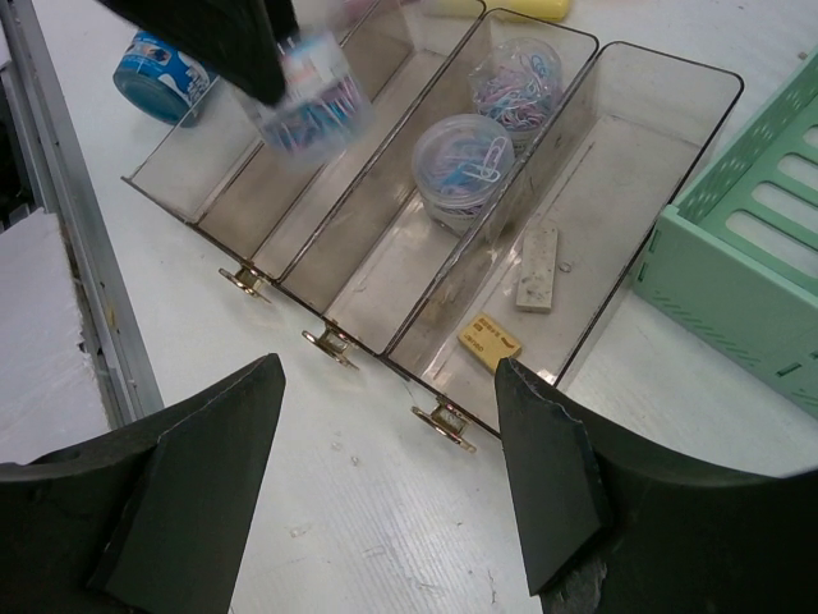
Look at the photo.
the white eraser located at column 534, row 291 width, estimated	0.02 m
closest to lens, the blue-lidded jar located at column 162, row 82 or the white eraser located at column 534, row 291	The white eraser
depth to the yellow eraser located at column 483, row 335	0.29 m
